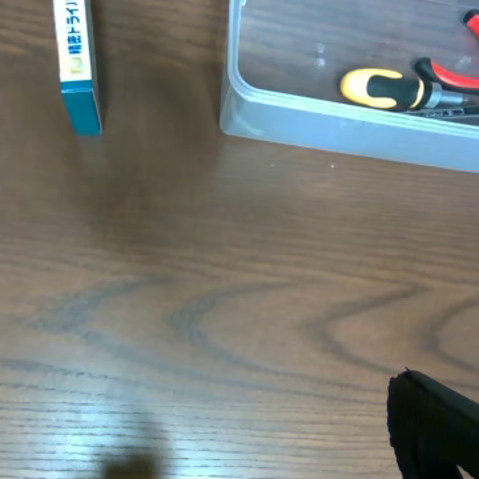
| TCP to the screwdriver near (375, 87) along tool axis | 29.6 cm |
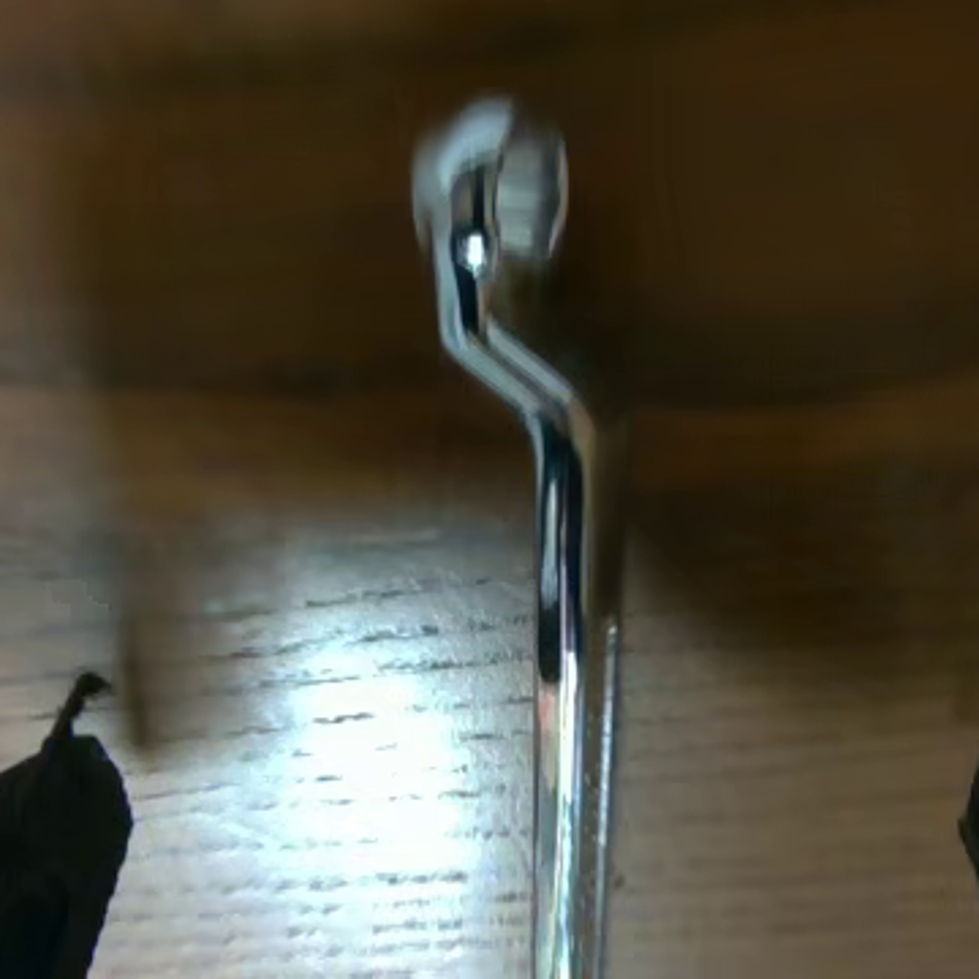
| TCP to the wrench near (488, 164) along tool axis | 1.9 cm |
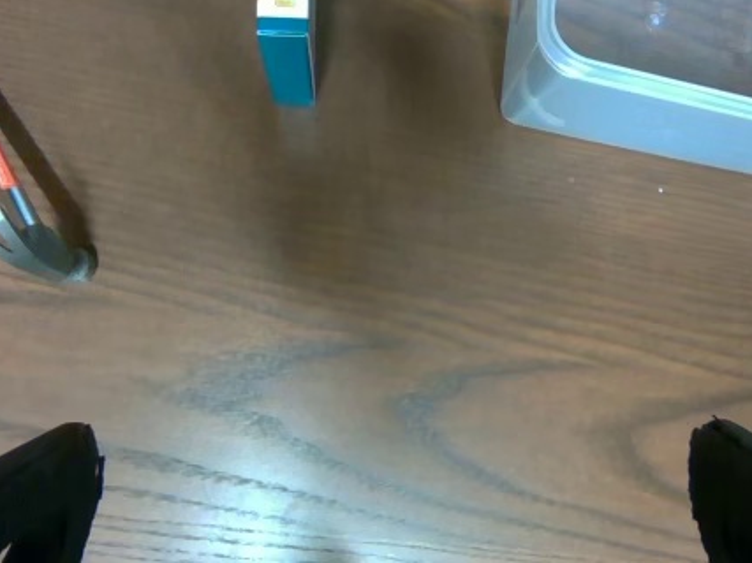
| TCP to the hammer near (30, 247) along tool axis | 14.3 cm |
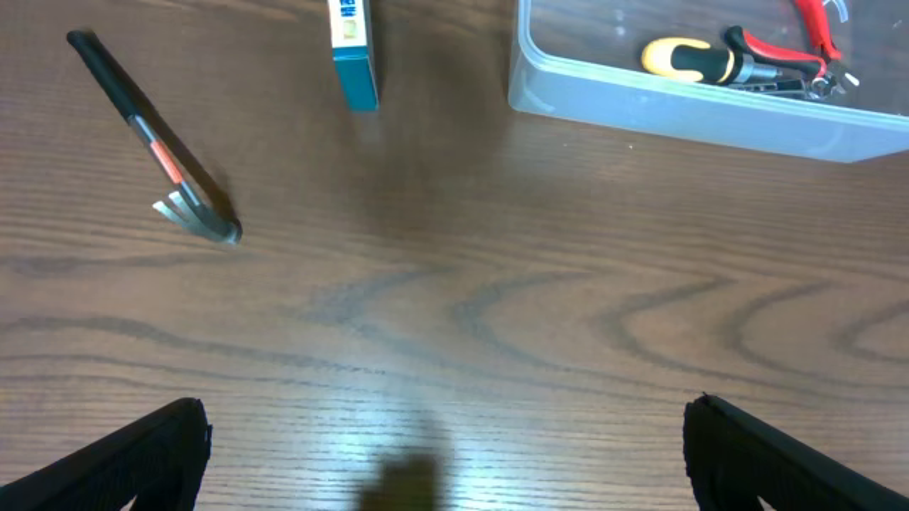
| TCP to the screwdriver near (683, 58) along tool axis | 29.4 cm |
